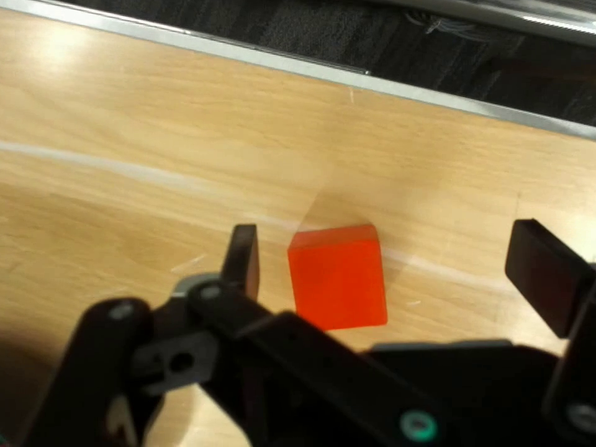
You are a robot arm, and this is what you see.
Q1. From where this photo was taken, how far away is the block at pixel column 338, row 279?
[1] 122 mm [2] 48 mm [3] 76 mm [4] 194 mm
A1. 4

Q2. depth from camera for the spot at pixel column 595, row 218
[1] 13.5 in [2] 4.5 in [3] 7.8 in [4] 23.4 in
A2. 3

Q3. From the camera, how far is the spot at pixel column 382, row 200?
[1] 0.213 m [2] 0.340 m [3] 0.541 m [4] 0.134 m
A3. 1

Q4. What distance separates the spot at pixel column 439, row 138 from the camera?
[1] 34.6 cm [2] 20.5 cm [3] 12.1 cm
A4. 2

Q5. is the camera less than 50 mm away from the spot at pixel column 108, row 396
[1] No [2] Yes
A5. 1

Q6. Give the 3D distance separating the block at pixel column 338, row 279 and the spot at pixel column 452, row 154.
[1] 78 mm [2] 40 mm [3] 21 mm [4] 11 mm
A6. 1

